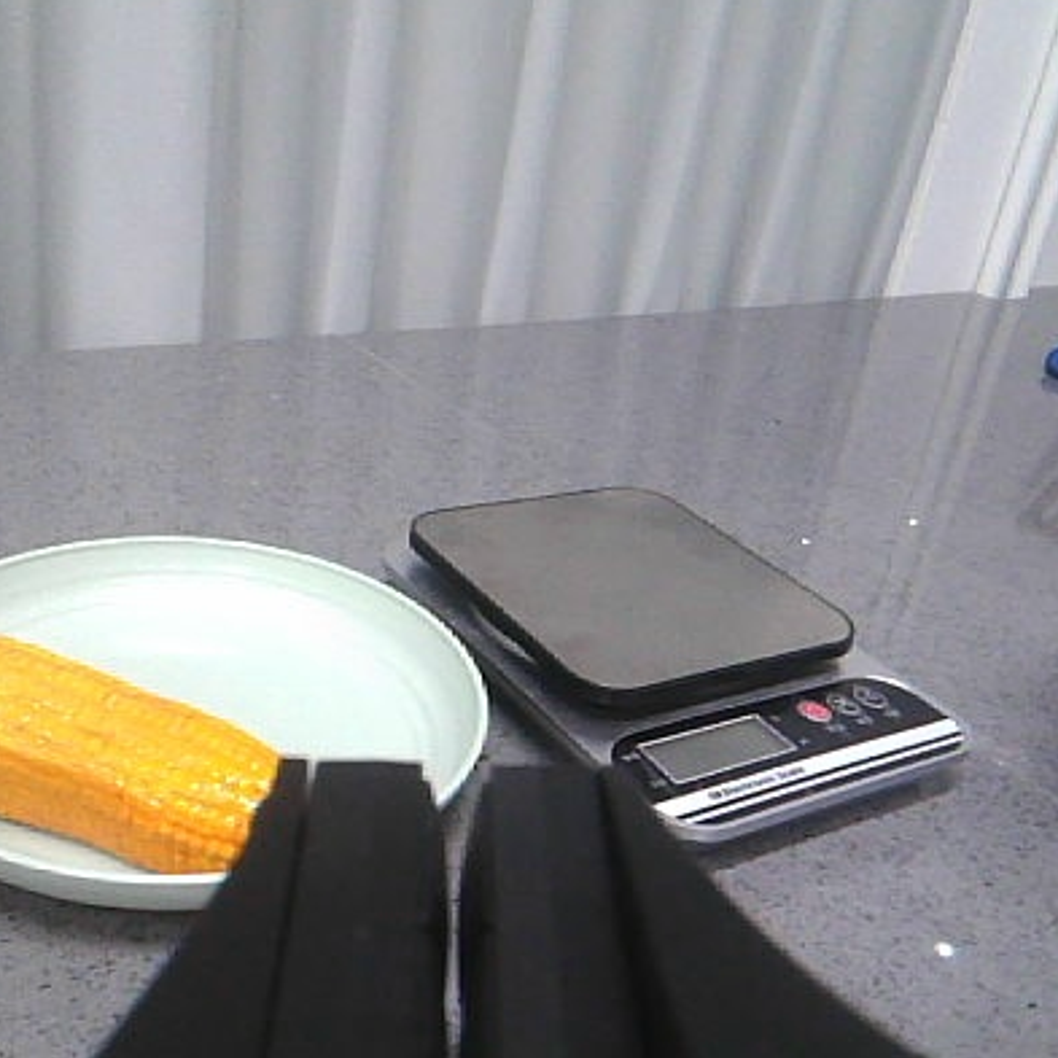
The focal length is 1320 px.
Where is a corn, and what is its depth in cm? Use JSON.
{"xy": [14, 730], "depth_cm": 37.4}
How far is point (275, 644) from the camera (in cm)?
49.4
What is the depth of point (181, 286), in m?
0.79
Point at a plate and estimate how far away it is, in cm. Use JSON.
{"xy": [278, 639], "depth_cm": 49.7}
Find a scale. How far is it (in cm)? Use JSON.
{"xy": [650, 639], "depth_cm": 47.6}
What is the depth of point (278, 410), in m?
0.73
